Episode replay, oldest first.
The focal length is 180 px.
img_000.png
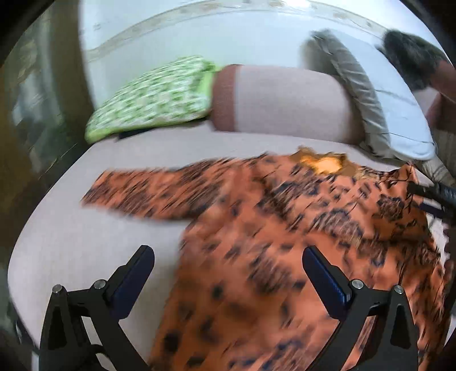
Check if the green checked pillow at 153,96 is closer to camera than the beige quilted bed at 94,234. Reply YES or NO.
NO
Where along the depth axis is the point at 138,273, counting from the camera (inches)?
~3.2 inches
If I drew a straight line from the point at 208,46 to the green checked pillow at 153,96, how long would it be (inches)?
~16.0 inches
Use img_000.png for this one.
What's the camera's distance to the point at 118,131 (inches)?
~20.1 inches
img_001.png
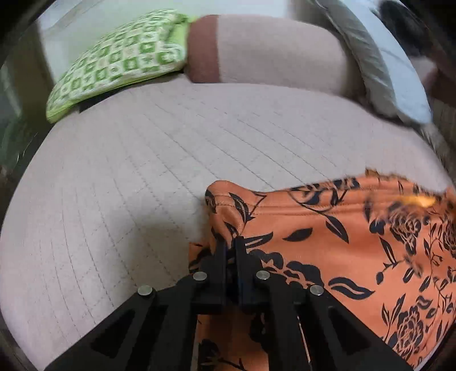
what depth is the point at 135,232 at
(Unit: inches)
~5.7 inches
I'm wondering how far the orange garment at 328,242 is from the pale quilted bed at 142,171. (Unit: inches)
~8.1 inches
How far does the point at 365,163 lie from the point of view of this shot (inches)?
~7.8 inches
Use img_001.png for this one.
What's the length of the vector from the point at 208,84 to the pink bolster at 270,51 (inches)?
~6.5 inches
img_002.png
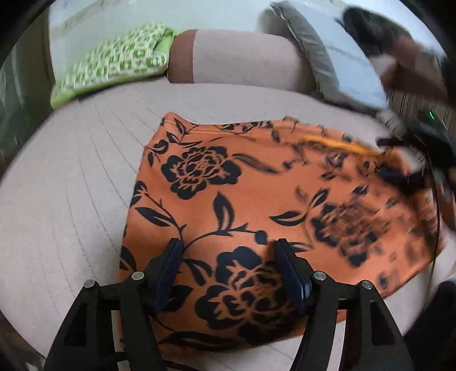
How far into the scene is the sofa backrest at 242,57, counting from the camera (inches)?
~15.5 inches
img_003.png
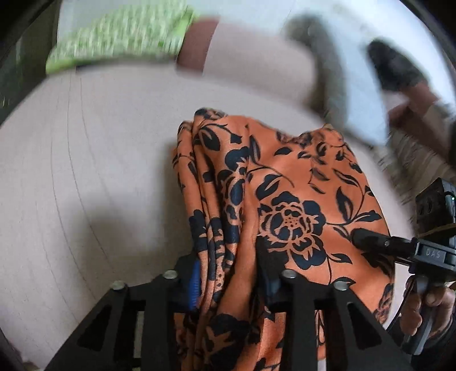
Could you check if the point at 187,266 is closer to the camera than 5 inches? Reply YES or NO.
YES
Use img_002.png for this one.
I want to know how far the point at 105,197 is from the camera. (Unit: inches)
~6.7 inches
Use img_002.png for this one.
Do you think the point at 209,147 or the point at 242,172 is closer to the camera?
the point at 242,172
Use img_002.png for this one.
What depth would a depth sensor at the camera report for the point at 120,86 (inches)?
~16.7 inches
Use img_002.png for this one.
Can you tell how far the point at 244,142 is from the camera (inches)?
~7.1 inches
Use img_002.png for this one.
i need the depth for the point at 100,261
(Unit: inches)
~4.8 inches
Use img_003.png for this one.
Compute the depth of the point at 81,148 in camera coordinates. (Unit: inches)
~7.0 inches
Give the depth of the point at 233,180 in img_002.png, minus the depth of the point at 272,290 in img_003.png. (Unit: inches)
3.1 inches
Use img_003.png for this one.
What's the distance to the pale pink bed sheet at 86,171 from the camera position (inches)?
~6.4 inches
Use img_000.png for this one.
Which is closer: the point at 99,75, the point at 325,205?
the point at 325,205
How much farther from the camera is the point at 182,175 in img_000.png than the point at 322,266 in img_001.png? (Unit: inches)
8.0 inches
